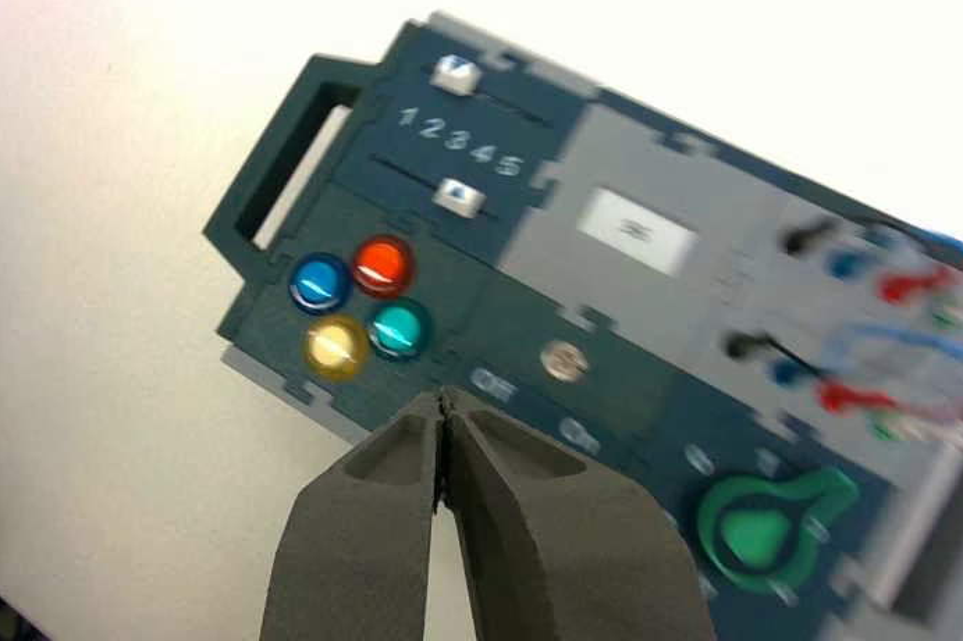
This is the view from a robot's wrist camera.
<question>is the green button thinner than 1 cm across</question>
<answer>No</answer>
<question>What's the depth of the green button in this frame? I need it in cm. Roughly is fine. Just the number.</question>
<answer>28</answer>
